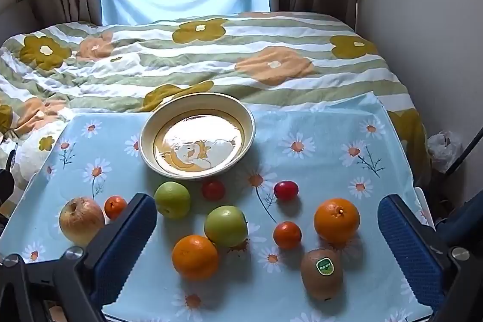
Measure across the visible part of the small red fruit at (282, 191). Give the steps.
Real span ~ 3.6 cm
Opposite edges: (273, 192), (299, 190)
Span in the image = sqrt((299 - 273)**2 + (192 - 190)**2) = 26 px
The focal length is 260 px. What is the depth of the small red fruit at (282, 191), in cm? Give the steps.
Depth = focal length * real span / span in the image = 260 * 3.6 / 26 = 36.0 cm
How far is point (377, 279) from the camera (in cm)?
27.2
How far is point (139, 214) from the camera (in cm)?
9.3
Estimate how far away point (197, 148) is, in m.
0.43
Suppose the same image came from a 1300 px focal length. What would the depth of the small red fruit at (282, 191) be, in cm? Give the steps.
Depth = focal length * real span / span in the image = 1300 * 3.6 / 26 = 180.0 cm
